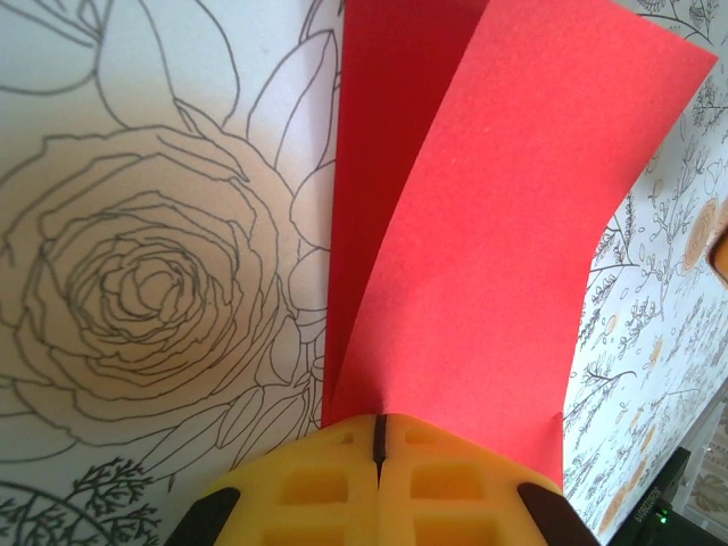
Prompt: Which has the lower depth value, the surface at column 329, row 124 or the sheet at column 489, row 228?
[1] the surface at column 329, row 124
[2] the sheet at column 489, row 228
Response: 1

